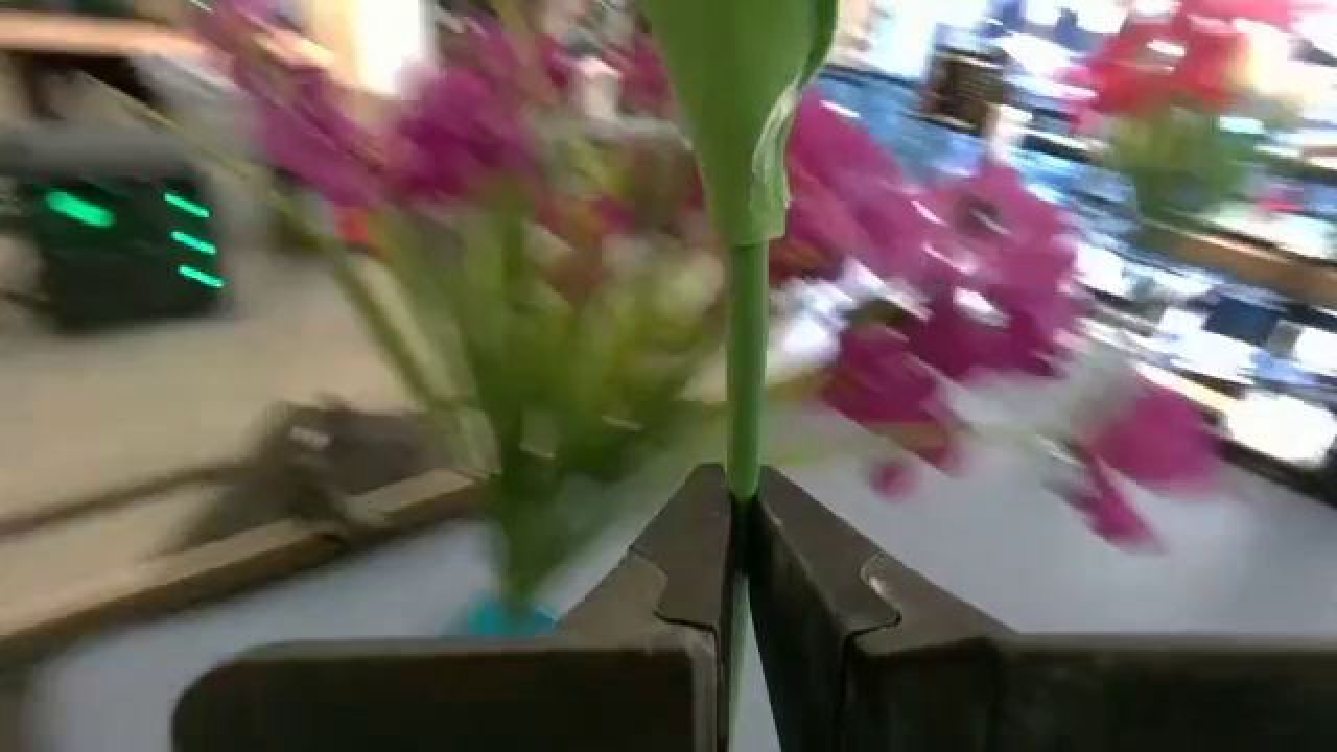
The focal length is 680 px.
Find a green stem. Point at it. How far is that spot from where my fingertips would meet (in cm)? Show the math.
Where the fingertips would meet: pixel (737, 500), depth ≈ 11.0 cm
Green stem: pixel (748, 289), depth ≈ 9.0 cm
Forward = object depth − fingertip depth = 9.0 − 11.0 = -2.0 cm
Right of the fingertips ≈ 0.0 cm
Down from the fingertips ≈ -3.1 cm
Distance = √(forward² + right² + down²) = √((-2.0)² + 0.0² + (-3.1)²) = 3.7 cm
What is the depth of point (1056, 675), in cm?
3.5
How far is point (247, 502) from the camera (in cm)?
40.4
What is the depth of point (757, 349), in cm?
9.4
